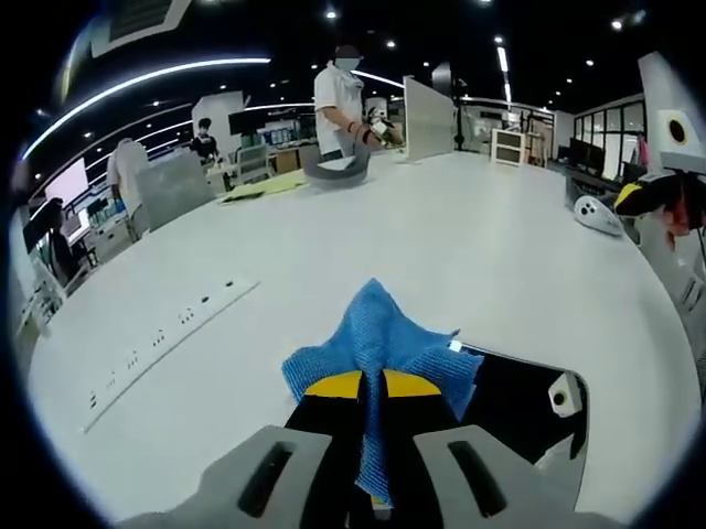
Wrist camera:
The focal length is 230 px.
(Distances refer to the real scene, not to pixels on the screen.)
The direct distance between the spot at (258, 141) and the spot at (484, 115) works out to 575.4 centimeters.
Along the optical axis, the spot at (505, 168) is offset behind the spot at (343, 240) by 51.3 centimeters.
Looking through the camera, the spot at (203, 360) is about 14.2 centimeters away.
